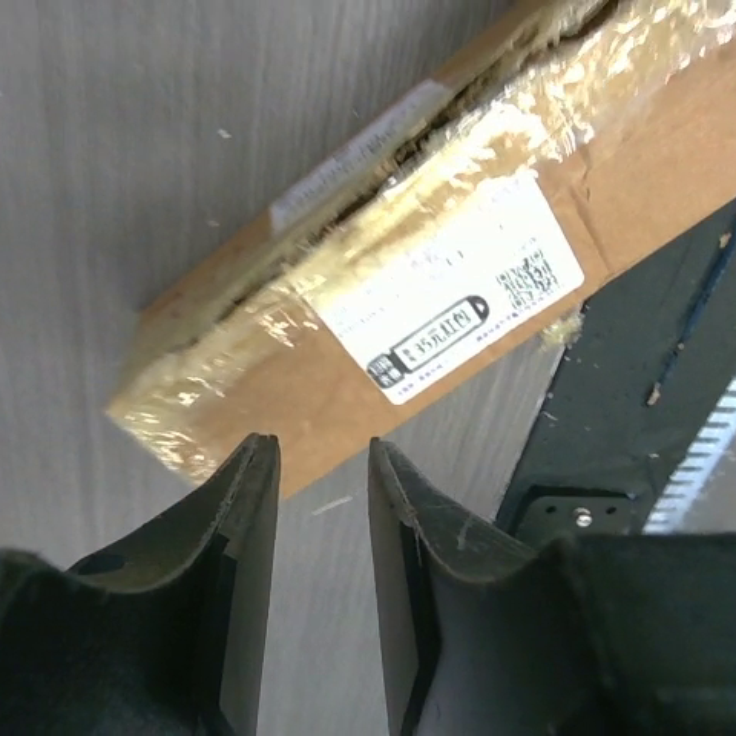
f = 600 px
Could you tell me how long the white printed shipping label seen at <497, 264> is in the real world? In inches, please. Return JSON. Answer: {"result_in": 2.9}
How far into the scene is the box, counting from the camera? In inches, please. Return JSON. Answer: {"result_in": 6.5}
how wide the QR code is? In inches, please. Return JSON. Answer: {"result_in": 0.6}
